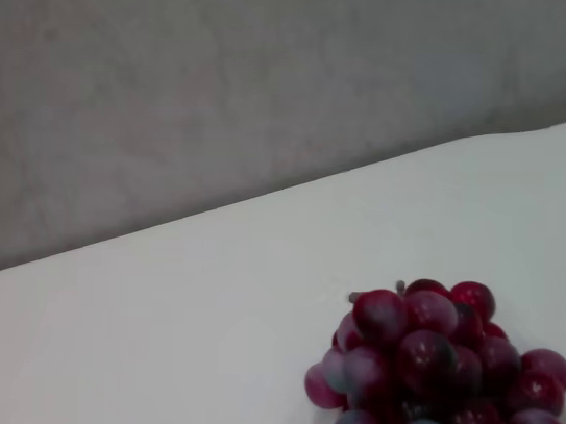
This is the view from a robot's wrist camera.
estimated depth of point 39,288 ... 17.7 in
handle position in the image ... not in the image
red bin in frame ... no
